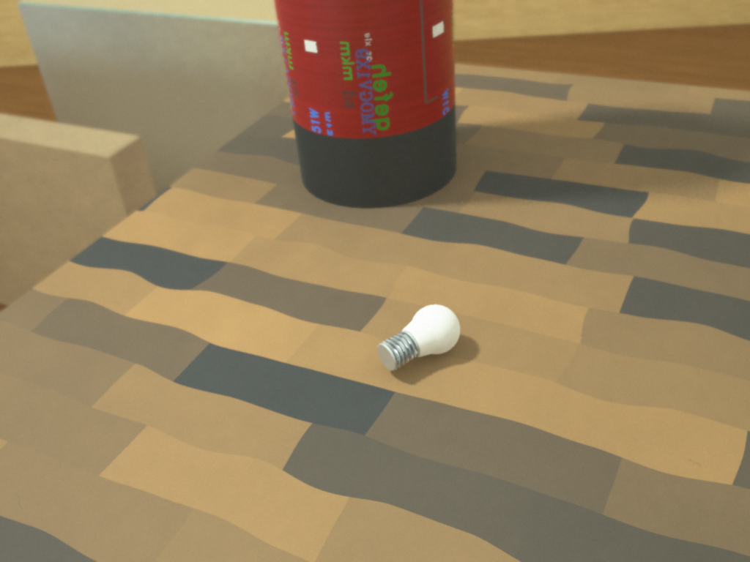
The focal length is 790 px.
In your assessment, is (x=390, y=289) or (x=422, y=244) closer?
(x=390, y=289)

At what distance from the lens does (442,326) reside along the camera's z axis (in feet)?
0.99

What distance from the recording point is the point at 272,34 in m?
1.52

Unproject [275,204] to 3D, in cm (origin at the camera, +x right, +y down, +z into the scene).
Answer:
(-5.4, -4.1, 42.2)

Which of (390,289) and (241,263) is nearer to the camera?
(390,289)

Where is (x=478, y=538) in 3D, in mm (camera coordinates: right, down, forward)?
(32, 79, 242)

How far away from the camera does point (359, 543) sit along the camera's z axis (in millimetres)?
244

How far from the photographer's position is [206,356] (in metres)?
0.32

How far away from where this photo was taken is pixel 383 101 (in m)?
0.38

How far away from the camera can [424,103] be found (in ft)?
1.26

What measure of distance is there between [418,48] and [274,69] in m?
1.26

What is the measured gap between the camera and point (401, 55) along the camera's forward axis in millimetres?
365

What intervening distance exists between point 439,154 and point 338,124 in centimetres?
5.7

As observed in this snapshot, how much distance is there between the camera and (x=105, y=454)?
0.28m

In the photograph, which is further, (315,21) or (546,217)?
(546,217)

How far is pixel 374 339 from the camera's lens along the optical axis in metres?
0.32

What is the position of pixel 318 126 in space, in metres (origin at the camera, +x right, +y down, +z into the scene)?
(-0.028, -0.077, 0.393)

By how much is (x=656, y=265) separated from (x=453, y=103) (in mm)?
135

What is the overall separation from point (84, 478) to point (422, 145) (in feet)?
0.73

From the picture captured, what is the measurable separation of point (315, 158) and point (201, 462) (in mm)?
185

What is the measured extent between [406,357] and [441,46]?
0.539ft
